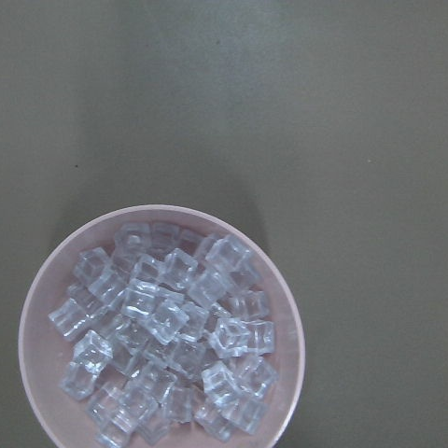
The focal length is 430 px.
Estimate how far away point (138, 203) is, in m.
0.398
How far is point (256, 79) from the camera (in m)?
0.387
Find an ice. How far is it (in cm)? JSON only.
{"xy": [92, 352], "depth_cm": 33.1}
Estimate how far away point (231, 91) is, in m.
0.390
